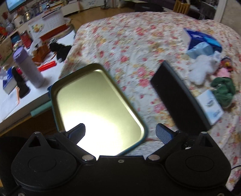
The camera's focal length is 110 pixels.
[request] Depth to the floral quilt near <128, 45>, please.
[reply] Looks like 13.4 inches.
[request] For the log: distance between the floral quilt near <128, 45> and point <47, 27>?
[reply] About 22.6 inches.
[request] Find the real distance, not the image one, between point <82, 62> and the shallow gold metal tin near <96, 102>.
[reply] ~6.7 inches
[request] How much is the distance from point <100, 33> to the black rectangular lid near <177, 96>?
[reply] Close to 15.1 inches.
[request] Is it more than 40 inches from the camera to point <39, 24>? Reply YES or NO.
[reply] NO.
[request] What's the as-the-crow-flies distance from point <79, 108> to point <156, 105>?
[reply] Close to 8.3 inches.
